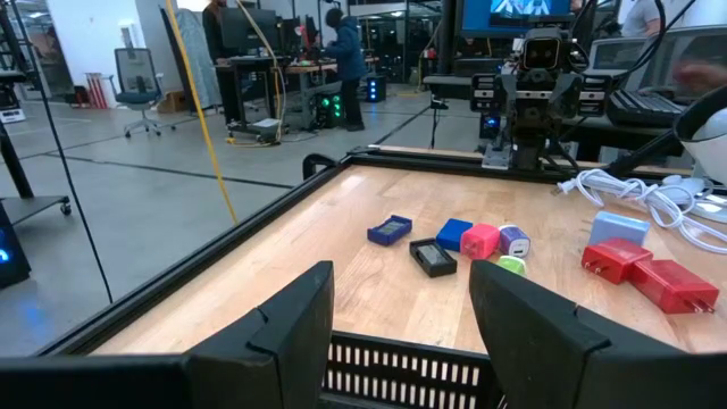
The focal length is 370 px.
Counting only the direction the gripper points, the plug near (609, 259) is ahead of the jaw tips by 265 mm.
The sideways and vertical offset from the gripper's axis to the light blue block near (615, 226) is 284 mm right and 113 mm down.
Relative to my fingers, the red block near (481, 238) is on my right.
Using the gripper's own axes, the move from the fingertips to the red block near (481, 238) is 126 mm right, 129 mm down and 308 mm forward.
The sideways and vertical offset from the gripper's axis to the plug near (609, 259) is 258 mm right and 136 mm down.
